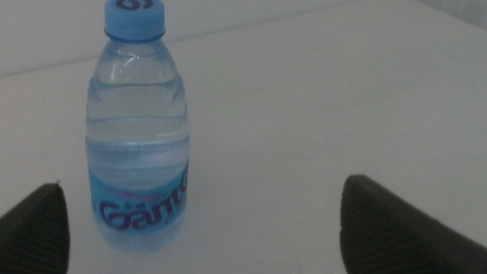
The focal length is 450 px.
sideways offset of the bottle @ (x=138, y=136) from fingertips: 1.2 in to the left
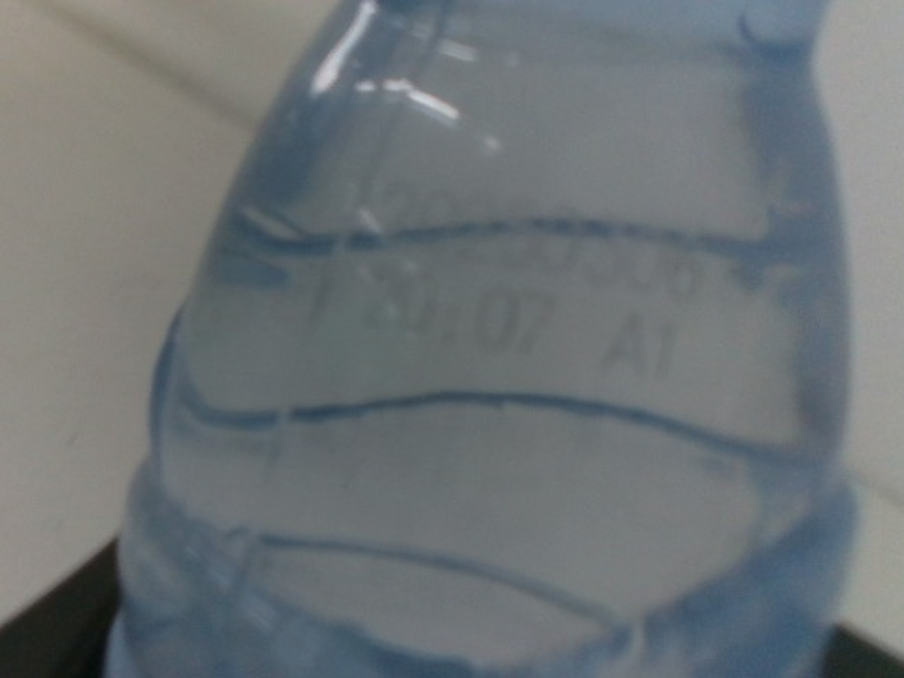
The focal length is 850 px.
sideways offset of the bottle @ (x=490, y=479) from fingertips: 1.1 in to the right
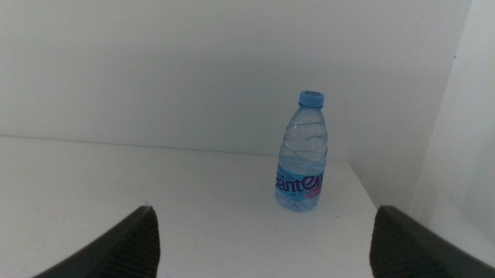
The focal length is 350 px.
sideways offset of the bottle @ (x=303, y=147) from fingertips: 2.5 in to the right
